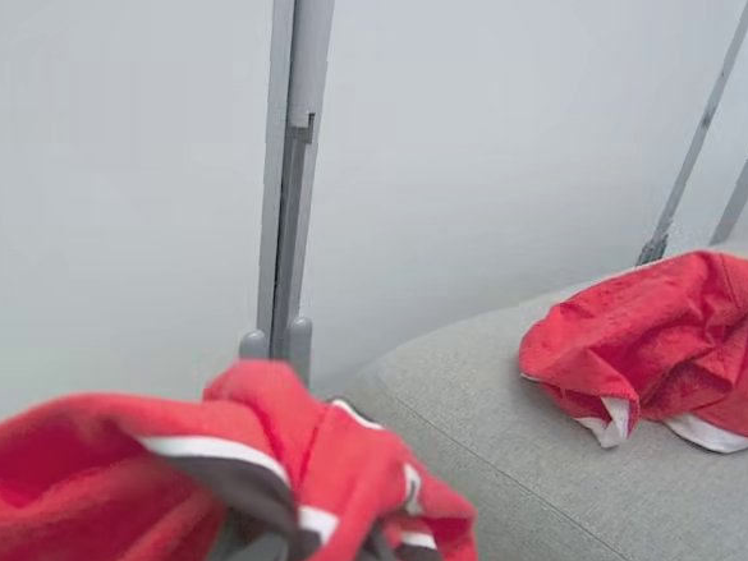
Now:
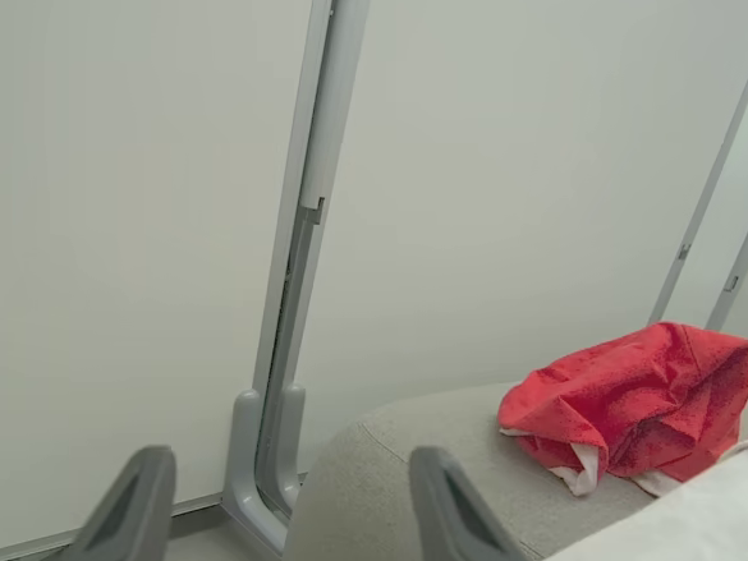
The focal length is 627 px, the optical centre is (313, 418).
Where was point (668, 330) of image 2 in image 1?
[704, 260]
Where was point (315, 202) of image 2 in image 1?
[304, 119]
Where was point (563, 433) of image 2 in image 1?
[590, 386]
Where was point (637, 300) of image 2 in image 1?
[656, 174]
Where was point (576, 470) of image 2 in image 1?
[604, 421]
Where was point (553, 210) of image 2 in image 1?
[565, 91]
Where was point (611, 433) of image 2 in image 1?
[642, 379]
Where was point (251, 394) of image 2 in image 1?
[256, 334]
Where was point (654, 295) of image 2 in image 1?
[675, 169]
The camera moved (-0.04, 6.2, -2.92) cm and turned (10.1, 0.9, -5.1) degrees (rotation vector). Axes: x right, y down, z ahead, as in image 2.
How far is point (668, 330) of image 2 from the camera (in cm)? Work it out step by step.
Same point in image 1: (704, 260)
Lens distortion: small
Without the rotation = (704, 260) rotated by (-10.1, -0.9, 5.1) degrees = (689, 408)
Disparity in y = 408 - 330 = 78 px
Pixels from centre = 408 - 418 = -10 px
Depth = (focal length * move down - pixels from centre * move ahead) / disparity = (627 * 6.2 - (-10) * (-2.92)) / 78 = (3887.4 - 29.2) / 78 = 3858.2 / 78 = 49.5 cm
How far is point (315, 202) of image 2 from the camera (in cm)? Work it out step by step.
Same point in image 1: (304, 119)
Lens distortion: small
Without the rotation = (304, 119) rotated by (-10.1, -0.9, 5.1) degrees = (315, 245)
Disparity in y = 245 - 202 = 43 px
Pixels from centre = 245 - 418 = -173 px
Depth = (focal length * move down - pixels from centre * move ahead) / disparity = (627 * 6.2 - (-173) * (-2.92)) / 43 = (3887.4 - 505.16) / 43 = 3382.24 / 43 = 78.7 cm
